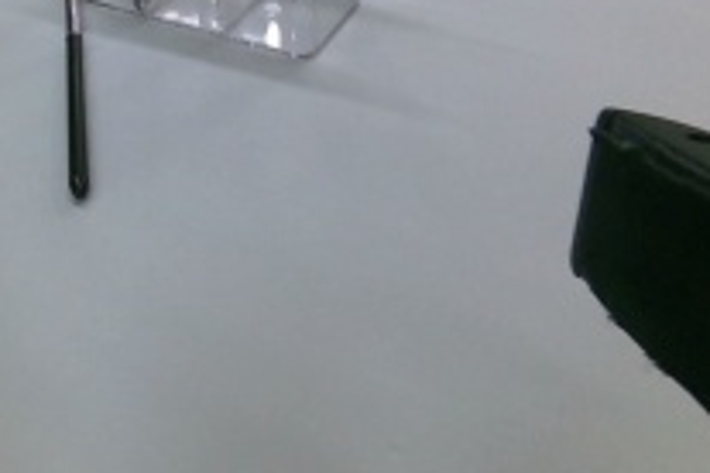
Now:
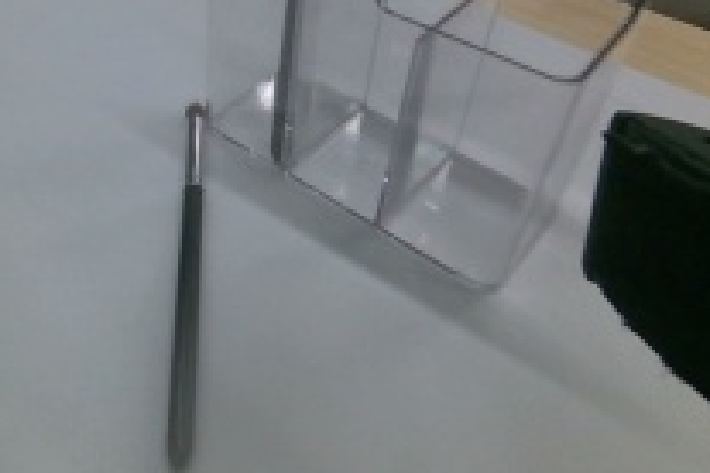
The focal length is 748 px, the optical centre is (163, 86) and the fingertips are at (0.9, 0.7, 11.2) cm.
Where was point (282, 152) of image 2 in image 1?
out of view
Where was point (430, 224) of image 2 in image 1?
[264, 27]
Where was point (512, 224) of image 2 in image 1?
[323, 15]
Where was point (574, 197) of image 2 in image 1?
out of view
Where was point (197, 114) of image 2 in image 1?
out of view
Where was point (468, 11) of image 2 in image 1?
out of view
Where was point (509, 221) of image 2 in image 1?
[321, 14]
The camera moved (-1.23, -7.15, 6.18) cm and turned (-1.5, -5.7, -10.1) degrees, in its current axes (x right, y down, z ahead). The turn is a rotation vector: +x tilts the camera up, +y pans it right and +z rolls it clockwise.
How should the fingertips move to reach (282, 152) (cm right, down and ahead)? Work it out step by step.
In image 1: out of view, so can't triangulate
Estimated depth ≈ 28.0 cm
Right of the camera = (x − centre x) × depth / focal length = (282 − 163) × 28.0 / 748 = 4.5 cm
Down from the camera = (y − centre y) × depth / focal length = (152 − 86) × 28.0 / 748 = 2.5 cm
From the fingertips = (right, down, depth) − fingertips = (4.5, 2.5, 28.0) − (0.9, 0.7, 11.2) = (3.6, 1.8, 16.8) cm
Between the fingers? no
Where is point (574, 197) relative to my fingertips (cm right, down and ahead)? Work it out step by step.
In image 1: out of view, so can't triangulate
Estimated depth ≈ 27.3 cm
Right of the camera = (x − centre x) × depth / focal length = (574 − 163) × 27.3 / 748 = 15.0 cm
Down from the camera = (y − centre y) × depth / focal length = (197 − 86) × 27.3 / 748 = 4.1 cm
From the fingertips = (right, down, depth) − fingertips = (15.0, 4.1, 27.3) − (0.9, 0.7, 11.2) = (14.1, 3.4, 16.1) cm
Between the fingers? no
